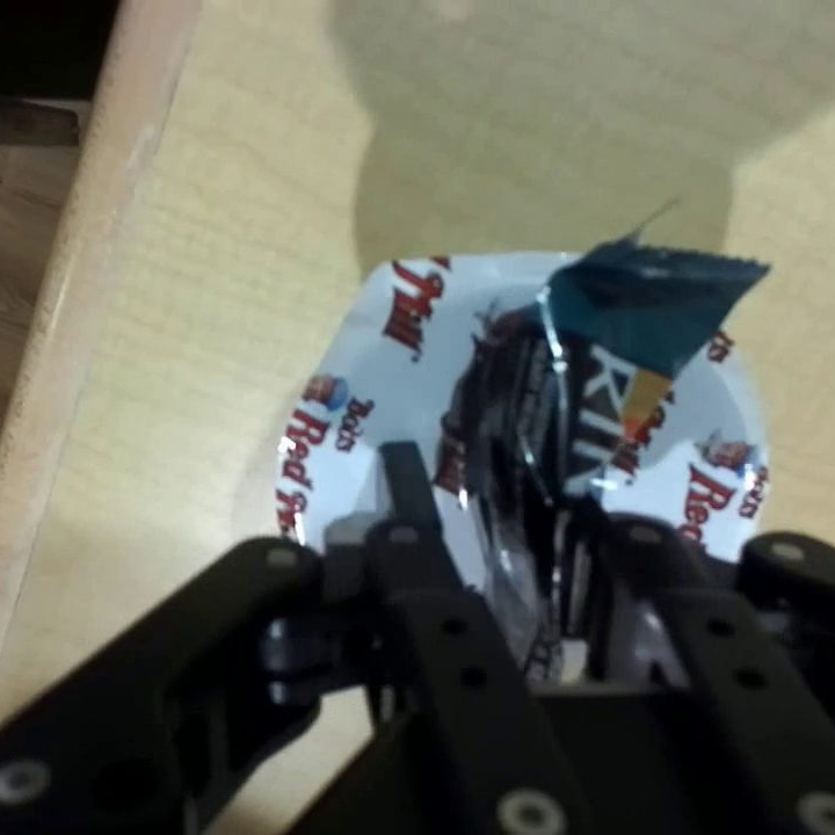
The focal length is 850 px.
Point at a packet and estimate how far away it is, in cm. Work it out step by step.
Location: (508, 357)
Opposite edges: (278, 458), (765, 456)
Size in pixels = sqrt((765 - 278)^2 + (458 - 456)^2) = 487 px
Actual size: about 9.4 cm
Distance from the camera = focal length * actual size / size in pixels = 850 * 9.4 / 487 = 16.4 cm
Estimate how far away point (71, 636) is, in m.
0.289
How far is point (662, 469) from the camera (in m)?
0.165
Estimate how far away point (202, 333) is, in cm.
25.0
